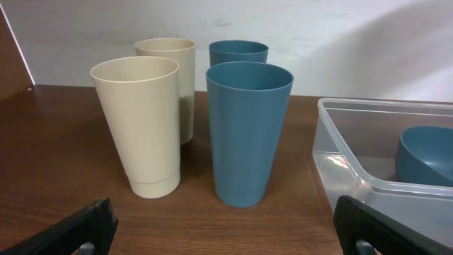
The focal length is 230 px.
I'm aiming for the container at pixel (362, 125): left or right from here? Answer in a sentence. To center on the container at pixel (362, 125), the arm must translate right.
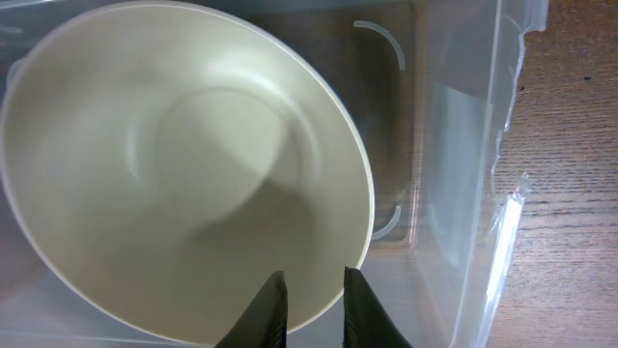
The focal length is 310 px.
I'm aiming for the container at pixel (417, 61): left or right from here? Answer in a sentence. To center on the container, the arm must translate right.
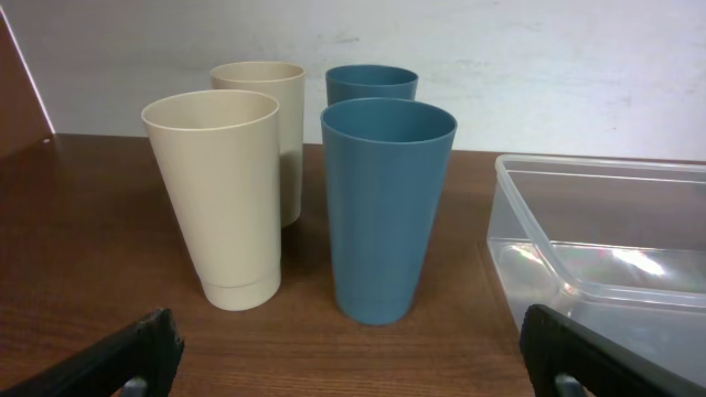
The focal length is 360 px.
I'm aiming for the blue cup at pixel (376, 167): left or right from here? Answer in a sentence. To center on the blue cup at pixel (376, 167), the arm must translate right.
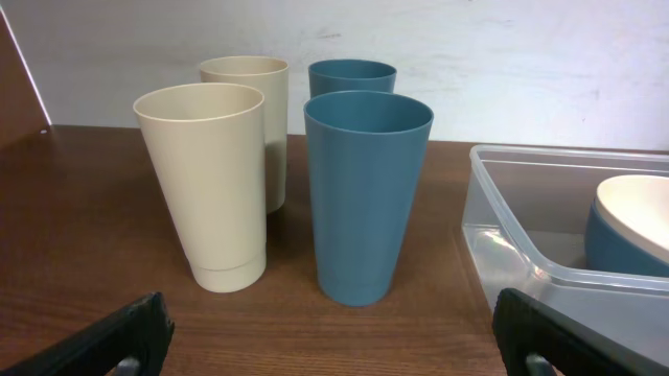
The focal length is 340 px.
I'm aiming for the blue bowl at pixel (614, 255): left or right from here? Answer in a sentence. To center on the blue bowl at pixel (614, 255), the arm must translate right.
